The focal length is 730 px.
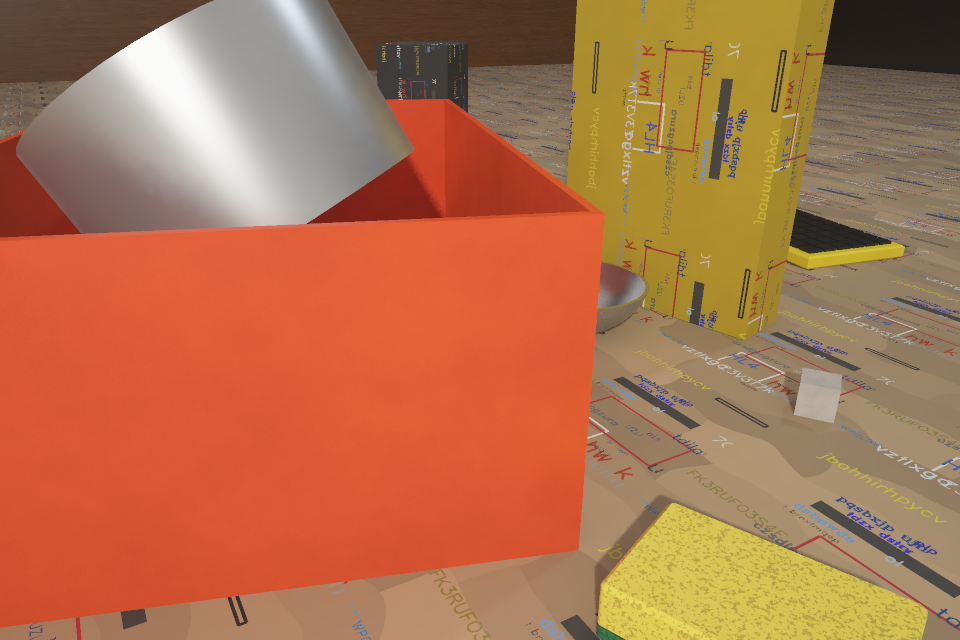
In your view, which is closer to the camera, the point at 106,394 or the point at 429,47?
the point at 106,394

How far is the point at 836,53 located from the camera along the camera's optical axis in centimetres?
354.6

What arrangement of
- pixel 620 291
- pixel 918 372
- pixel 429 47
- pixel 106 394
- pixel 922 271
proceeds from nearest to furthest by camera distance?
pixel 106 394 < pixel 918 372 < pixel 620 291 < pixel 429 47 < pixel 922 271

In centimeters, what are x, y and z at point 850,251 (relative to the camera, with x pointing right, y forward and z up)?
(38.8, 76.0, 7.2)

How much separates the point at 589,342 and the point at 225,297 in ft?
0.49

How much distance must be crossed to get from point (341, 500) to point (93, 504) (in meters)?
0.10

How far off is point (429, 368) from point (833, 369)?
0.37m

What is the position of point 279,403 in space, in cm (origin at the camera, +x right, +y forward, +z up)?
(-8.2, 29.5, -3.4)

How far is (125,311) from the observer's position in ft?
0.88

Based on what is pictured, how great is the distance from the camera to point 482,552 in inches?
13.63

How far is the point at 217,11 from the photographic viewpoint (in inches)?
11.75

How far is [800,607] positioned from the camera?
286mm

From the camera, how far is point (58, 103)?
0.969 feet

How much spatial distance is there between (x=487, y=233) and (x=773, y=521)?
22.6cm

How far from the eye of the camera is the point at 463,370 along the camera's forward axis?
306 millimetres

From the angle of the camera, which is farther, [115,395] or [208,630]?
[208,630]

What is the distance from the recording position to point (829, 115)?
1.85 metres
